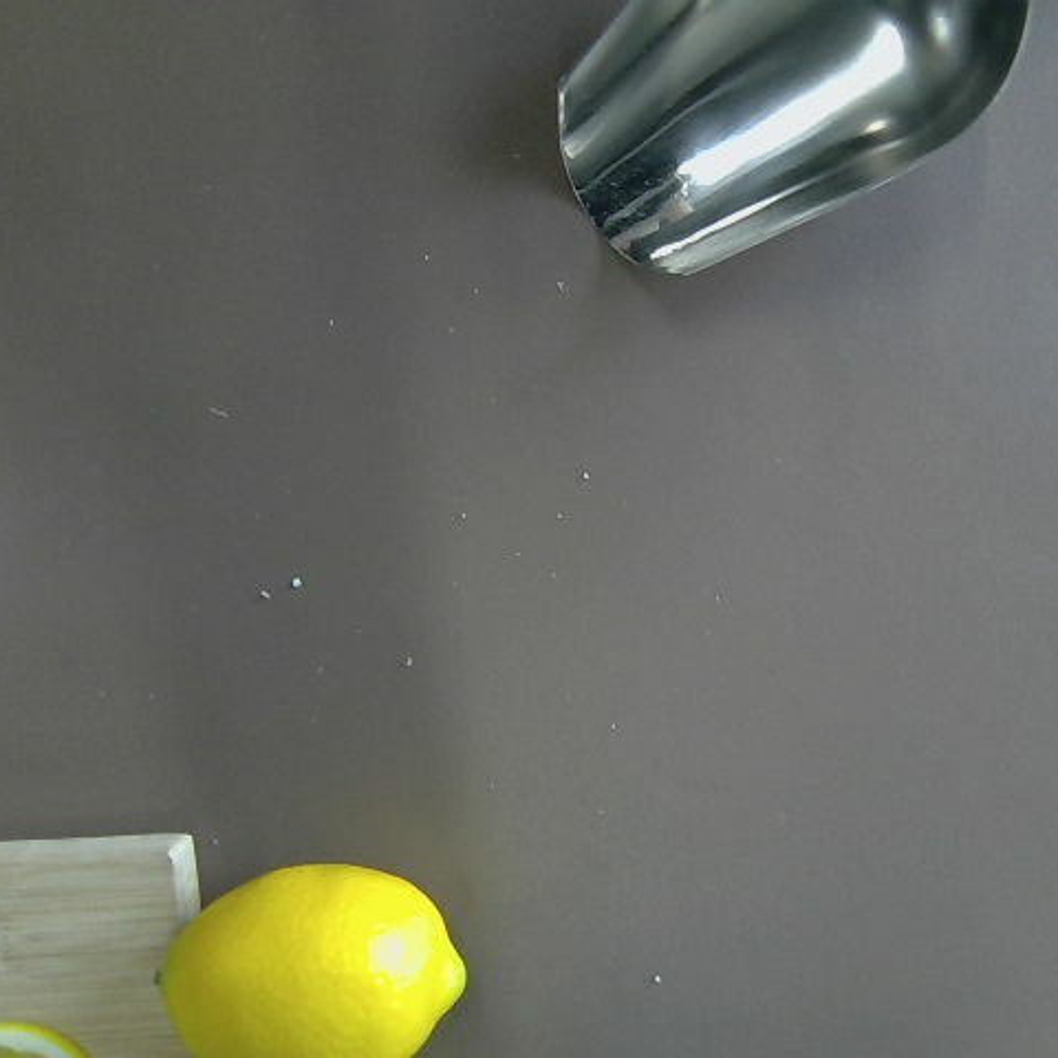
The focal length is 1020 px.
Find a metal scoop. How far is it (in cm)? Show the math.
Pixel: (792, 120)
Edge pixels: (558, 137), (953, 137)
Size in the image = 953 - 558 = 395 px
Physical size ~ 12.1 cm
Distance from the camera = focal length * physical size / size in the image = 1020 * 12.1 / 395 = 31.2 cm
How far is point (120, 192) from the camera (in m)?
0.33
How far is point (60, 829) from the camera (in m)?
0.35
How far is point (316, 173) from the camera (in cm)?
32.8
